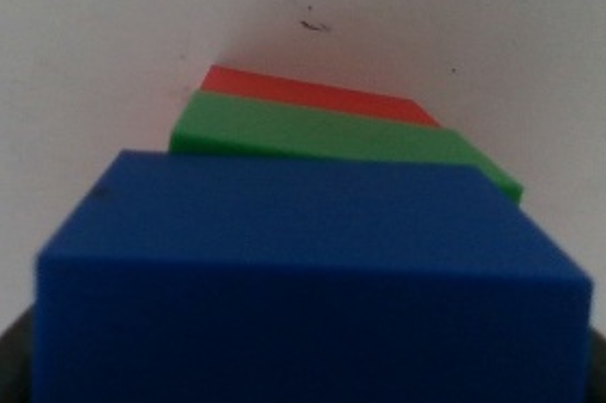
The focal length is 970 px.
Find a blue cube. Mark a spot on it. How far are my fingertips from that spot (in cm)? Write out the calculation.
Where the fingertips would meet: at (285, 386), depth: about 11.9 cm
Blue cube: at (315, 313), depth: about 8.8 cm
Forward = object depth - fingertip depth = 8.8 - 11.9 = -3.1 cm
Right of the fingertips: about 0.1 cm
Down from the fingertips: about -1.5 cm
Straight-line distance = sqrt(forward^2 + right^2 + down^2) = sqrt((-3.1)^2 + 0.1^2 + (-1.5)^2) = 3.4 cm
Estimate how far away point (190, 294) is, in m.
0.088
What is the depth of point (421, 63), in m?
0.230
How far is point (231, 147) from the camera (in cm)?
13.7
